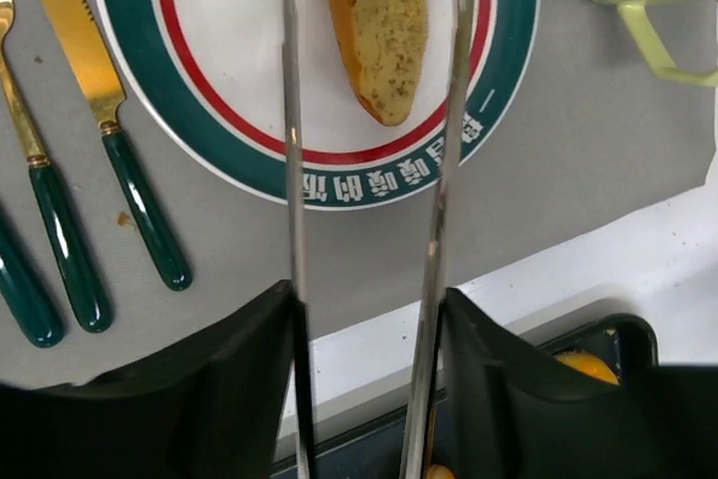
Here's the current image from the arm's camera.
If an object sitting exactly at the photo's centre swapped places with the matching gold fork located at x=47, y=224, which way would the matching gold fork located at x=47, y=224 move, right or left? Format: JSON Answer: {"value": "right"}
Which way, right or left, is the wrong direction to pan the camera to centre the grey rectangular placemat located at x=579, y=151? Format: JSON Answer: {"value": "left"}
